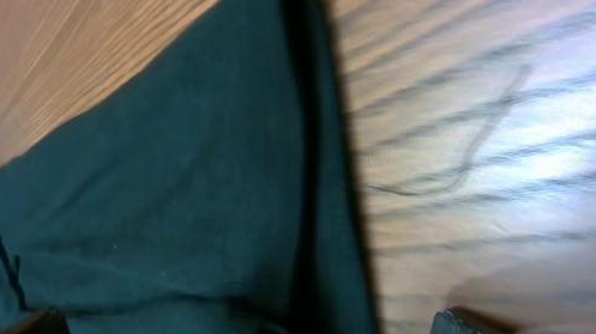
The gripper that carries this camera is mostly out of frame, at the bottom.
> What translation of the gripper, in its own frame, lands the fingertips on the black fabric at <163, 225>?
Left: 4.1 centimetres, down: 2.2 centimetres, forward: 8.7 centimetres.
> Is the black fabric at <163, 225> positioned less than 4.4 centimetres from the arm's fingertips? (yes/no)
No.
